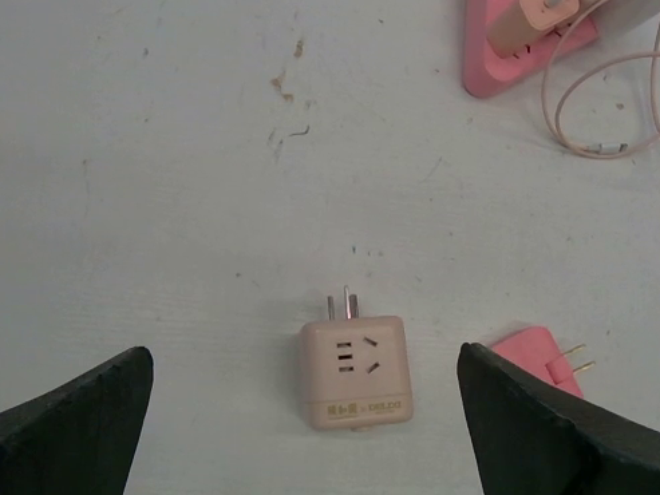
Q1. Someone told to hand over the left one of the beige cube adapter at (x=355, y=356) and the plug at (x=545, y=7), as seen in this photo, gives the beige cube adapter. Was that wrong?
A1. no

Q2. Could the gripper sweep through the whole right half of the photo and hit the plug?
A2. yes

